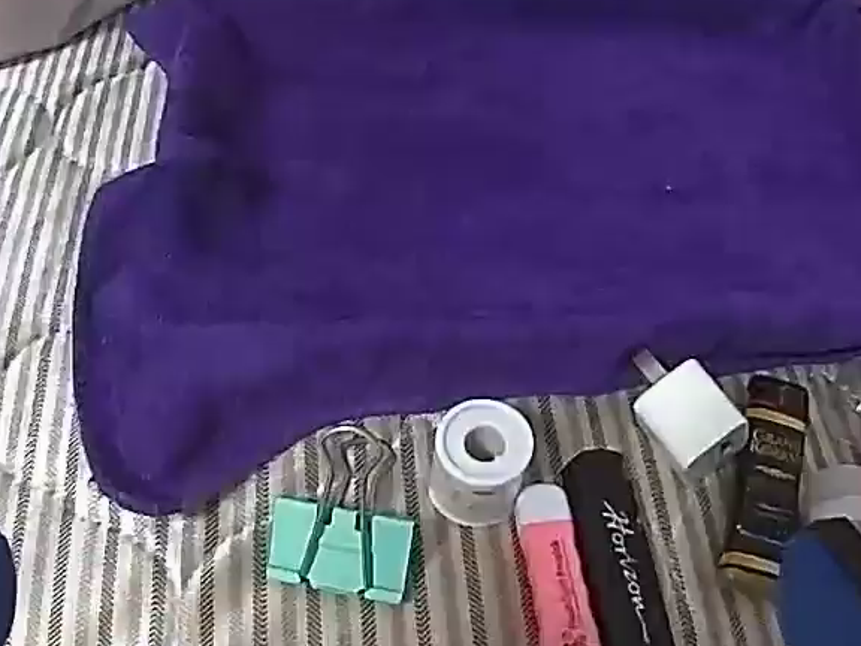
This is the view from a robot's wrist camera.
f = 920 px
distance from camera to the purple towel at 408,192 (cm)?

Maybe 36 cm.

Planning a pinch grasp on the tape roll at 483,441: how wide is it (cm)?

That'd be about 3 cm.

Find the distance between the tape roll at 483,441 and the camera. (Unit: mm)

The camera is 269 mm from the tape roll at 483,441.

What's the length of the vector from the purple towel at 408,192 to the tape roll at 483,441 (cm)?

Roughly 12 cm.

